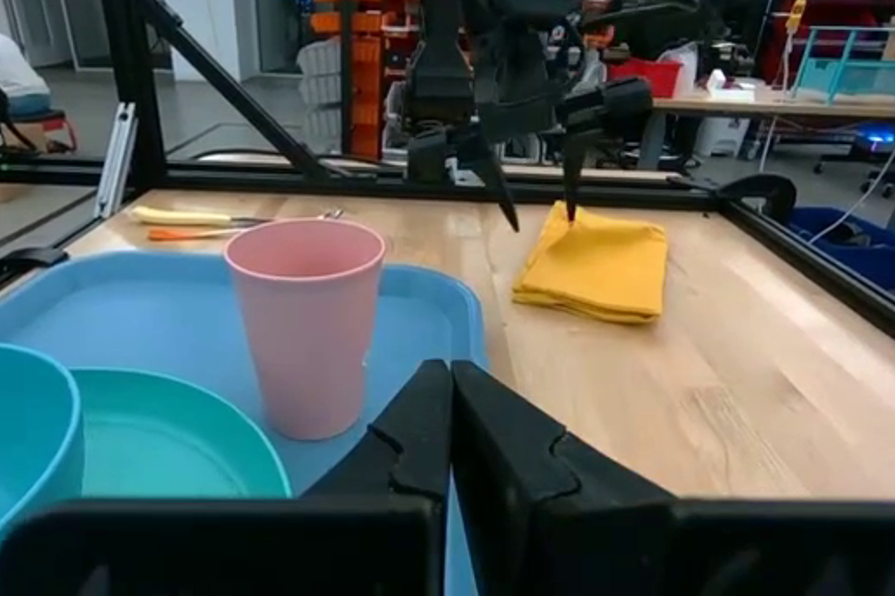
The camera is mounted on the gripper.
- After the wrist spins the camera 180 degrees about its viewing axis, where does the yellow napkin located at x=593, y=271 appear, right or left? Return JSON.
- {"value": "left"}
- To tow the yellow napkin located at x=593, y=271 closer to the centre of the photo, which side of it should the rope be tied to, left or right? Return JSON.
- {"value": "left"}
